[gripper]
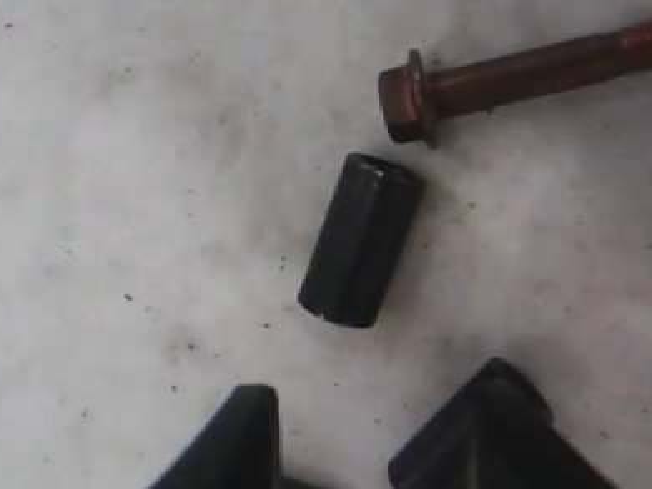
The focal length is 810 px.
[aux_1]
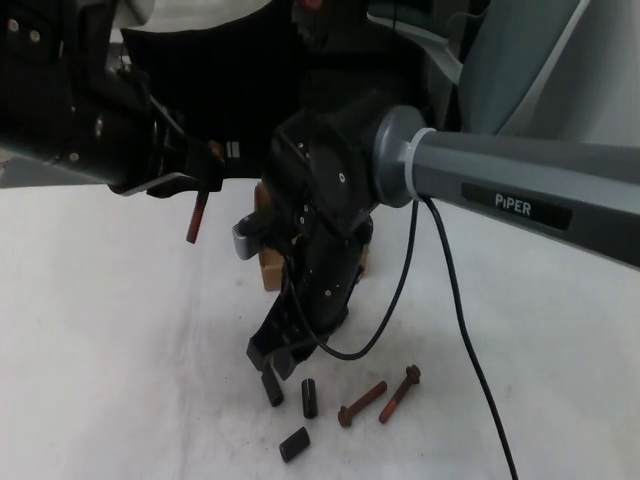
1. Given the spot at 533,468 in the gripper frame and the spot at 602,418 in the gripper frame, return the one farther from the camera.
The spot at 602,418 in the gripper frame, it's more distant.
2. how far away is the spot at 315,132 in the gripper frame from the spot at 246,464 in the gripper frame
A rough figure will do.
roughly 98 mm
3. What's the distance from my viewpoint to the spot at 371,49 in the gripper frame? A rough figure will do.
Close to 171 mm.
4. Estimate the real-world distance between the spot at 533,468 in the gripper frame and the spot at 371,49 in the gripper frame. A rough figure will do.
Somewhere around 106 mm.
